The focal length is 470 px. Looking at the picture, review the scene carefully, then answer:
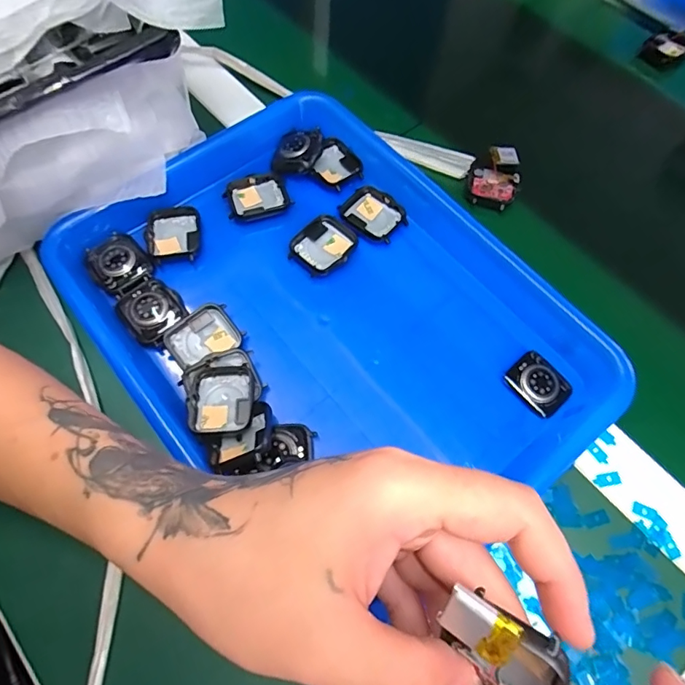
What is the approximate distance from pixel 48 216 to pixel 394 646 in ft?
1.10

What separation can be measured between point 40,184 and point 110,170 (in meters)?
0.04

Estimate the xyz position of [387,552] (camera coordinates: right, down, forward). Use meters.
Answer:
(0.014, 0.064, 0.144)

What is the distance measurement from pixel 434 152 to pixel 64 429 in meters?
0.33

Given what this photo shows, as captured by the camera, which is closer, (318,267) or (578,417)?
(578,417)

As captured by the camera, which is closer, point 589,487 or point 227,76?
point 589,487

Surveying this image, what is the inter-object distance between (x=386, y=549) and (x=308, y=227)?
0.25m

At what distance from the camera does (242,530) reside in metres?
0.15

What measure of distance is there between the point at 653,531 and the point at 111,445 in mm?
298

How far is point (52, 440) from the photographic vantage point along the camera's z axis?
0.597ft

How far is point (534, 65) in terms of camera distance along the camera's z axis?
207.1 cm

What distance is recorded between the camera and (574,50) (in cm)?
192.7

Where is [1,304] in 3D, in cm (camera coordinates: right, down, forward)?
(-24.3, -2.7, 33.8)

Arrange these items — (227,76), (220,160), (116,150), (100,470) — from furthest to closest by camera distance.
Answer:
(227,76)
(220,160)
(116,150)
(100,470)

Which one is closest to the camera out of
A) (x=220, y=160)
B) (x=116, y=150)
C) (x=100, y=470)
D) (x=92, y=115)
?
(x=100, y=470)

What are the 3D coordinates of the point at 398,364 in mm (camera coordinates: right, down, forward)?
(38, 15, 323)

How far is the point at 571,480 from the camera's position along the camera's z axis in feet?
0.96

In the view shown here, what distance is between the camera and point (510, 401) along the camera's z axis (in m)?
0.31

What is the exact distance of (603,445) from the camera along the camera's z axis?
0.988 ft

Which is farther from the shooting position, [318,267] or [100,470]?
[318,267]

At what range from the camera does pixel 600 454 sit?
29.9 cm

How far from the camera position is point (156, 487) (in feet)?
0.54
